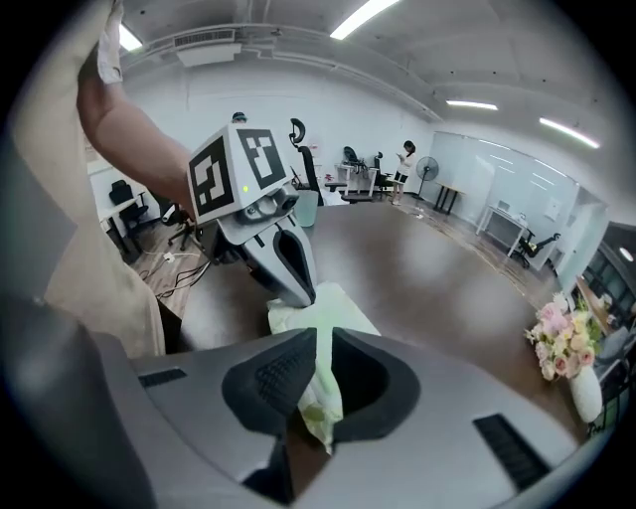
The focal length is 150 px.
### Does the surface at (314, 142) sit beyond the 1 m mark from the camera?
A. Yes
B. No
A

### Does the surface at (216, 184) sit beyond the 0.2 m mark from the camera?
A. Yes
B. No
B

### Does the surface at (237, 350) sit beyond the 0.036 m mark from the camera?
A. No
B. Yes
B

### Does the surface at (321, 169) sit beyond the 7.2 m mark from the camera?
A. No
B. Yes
A

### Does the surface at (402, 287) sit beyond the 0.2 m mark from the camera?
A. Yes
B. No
A

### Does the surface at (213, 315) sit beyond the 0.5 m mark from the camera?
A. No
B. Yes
A

